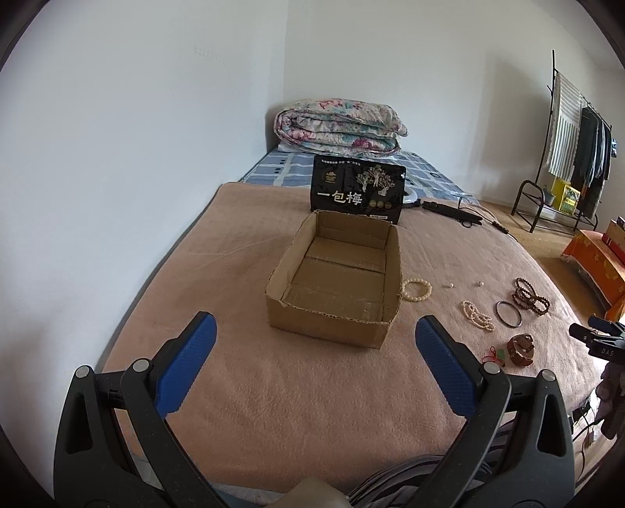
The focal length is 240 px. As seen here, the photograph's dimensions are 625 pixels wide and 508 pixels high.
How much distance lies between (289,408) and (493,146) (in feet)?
7.722

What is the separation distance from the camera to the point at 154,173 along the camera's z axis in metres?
0.376

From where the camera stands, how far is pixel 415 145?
1.662 m

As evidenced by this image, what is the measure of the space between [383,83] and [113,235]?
1820mm

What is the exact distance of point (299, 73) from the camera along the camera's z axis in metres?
1.401

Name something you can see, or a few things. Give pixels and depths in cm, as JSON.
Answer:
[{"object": "empty cardboard box", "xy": [335, 279], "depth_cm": 40.7}]

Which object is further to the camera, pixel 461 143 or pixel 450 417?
pixel 461 143

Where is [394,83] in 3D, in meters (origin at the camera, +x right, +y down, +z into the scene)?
(0.594, -1.199, 1.399)

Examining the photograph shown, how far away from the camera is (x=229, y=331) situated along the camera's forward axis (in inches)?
12.24

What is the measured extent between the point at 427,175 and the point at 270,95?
3.172ft

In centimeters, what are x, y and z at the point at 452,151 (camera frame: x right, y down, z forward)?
(115.6, -78.7, 165.2)

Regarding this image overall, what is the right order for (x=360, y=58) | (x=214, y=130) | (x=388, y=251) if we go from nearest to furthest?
(x=388, y=251), (x=214, y=130), (x=360, y=58)

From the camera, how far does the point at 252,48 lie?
0.722m

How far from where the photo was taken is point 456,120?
149.2 centimetres

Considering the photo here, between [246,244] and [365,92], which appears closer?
[246,244]

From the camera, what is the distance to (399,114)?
153.7 cm

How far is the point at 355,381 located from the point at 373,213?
428 millimetres

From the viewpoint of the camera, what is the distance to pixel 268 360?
280 mm
